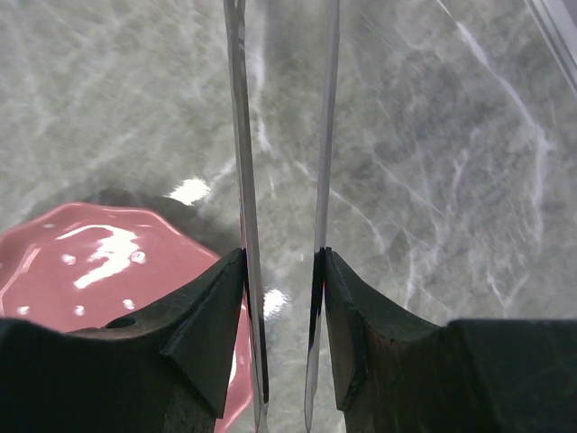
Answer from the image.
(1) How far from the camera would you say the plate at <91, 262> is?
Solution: Approx. 0.24m
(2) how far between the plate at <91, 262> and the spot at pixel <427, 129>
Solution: Approx. 0.24m
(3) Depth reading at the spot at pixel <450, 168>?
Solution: Approx. 0.23m
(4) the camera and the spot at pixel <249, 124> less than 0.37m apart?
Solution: Yes
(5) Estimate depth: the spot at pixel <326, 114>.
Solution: Approx. 0.23m
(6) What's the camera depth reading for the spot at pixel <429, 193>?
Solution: Approx. 0.24m
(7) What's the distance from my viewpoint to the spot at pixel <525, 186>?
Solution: Approx. 0.23m
